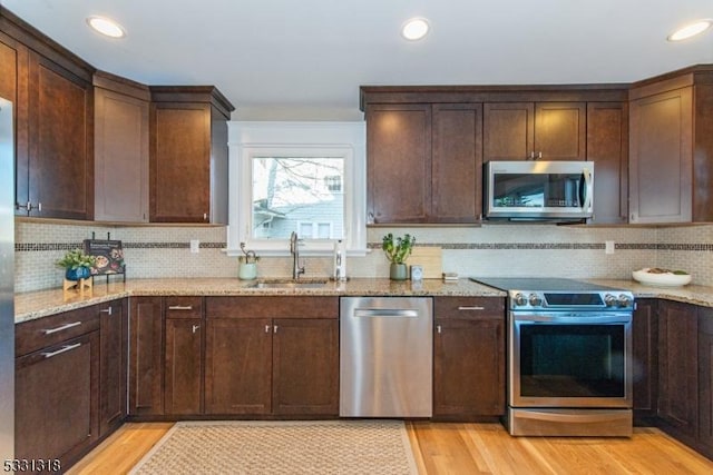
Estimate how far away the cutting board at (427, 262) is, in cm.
310.4
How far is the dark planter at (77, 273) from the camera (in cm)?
236.7
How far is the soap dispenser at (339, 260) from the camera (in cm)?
296.3
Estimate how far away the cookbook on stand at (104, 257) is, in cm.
277.7
